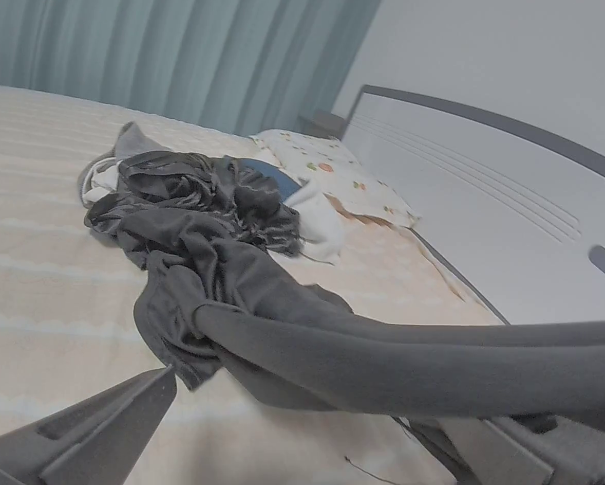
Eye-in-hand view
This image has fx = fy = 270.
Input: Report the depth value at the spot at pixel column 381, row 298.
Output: It's roughly 45.1 centimeters from the lens.
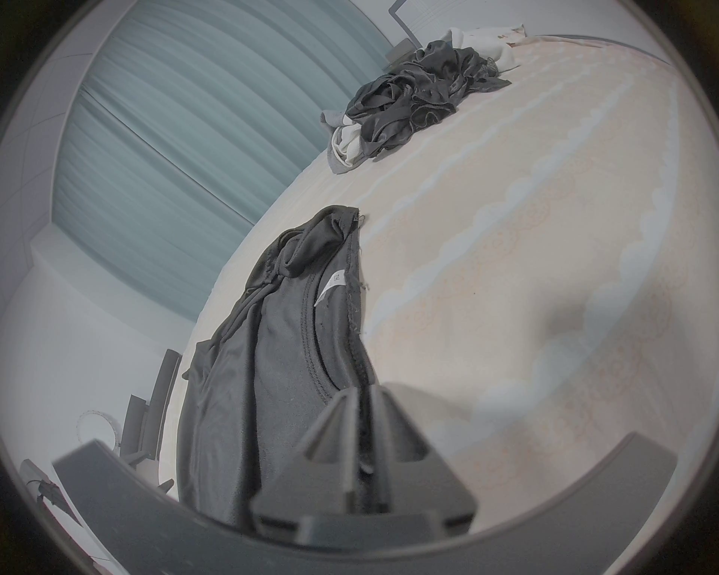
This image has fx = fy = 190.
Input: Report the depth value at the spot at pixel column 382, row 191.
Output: It's roughly 19.5 centimeters from the lens.
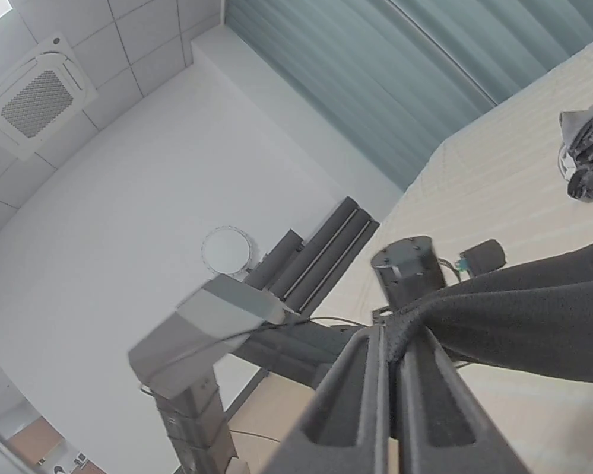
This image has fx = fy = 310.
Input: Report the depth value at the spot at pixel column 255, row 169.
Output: It's roughly 330.9 centimeters from the lens.
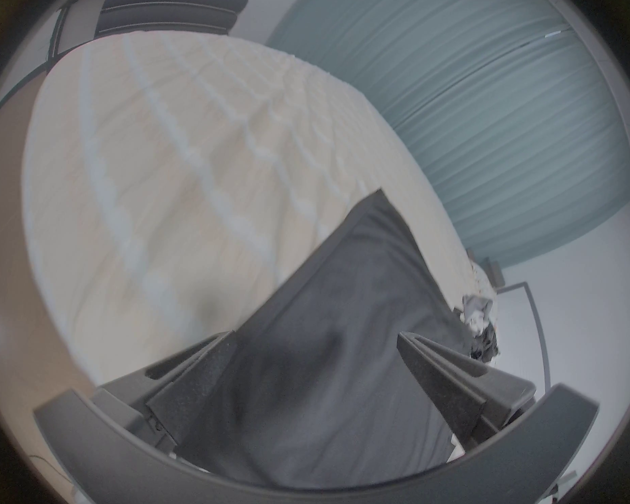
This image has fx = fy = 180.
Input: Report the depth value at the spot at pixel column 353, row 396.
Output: It's roughly 13.5 centimeters from the lens.
